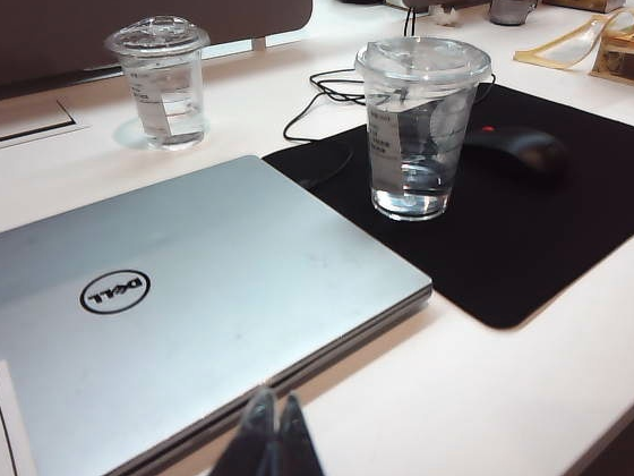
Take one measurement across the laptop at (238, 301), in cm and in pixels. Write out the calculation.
True size ~ 23.0 cm
Edge pixels: (9, 374), (392, 252)
Size in the image = sqrt((392 - 9)**2 + (374 - 252)**2) = 402 px
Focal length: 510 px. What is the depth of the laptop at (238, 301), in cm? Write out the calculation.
Distance = focal length * true size / size in the image = 510 * 23.0 / 402 = 29.2 cm
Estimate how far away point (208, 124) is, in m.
0.59
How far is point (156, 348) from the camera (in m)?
0.28
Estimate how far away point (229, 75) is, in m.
0.73
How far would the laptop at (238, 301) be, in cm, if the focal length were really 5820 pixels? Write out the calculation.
Distance = focal length * true size / size in the image = 5820 * 23.0 / 402 = 333.0 cm
